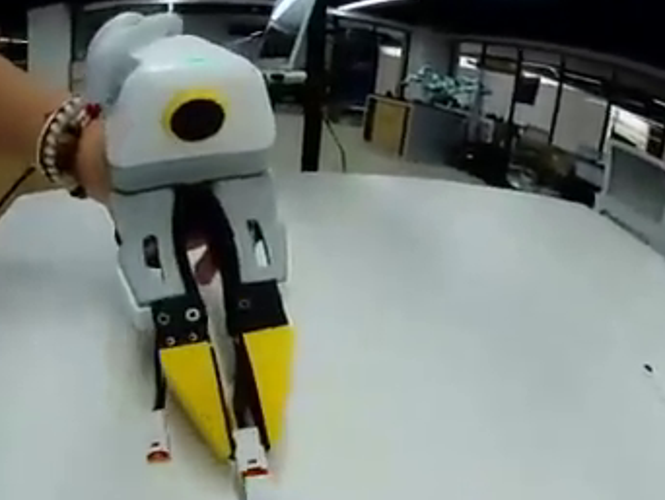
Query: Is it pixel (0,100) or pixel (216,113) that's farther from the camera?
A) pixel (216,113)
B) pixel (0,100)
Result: B
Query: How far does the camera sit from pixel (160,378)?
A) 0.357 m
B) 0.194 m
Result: B
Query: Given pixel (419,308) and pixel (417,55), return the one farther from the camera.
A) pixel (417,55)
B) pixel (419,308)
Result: A
